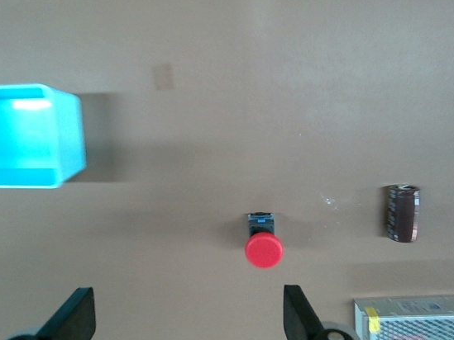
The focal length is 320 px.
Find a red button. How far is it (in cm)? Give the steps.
Location: (264, 247)
Edge pixels: (245, 250), (283, 250)
Span in pixels = 283 - 245 = 38 px
Physical span: about 3.8 cm
Distance = focal length * physical span / span in pixels = 320 * 3.8 / 38 = 32.0 cm
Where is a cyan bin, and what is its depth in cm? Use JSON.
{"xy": [14, 136], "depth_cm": 40.9}
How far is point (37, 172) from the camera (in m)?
0.398
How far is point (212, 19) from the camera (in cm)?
35.6
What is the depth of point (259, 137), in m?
0.377
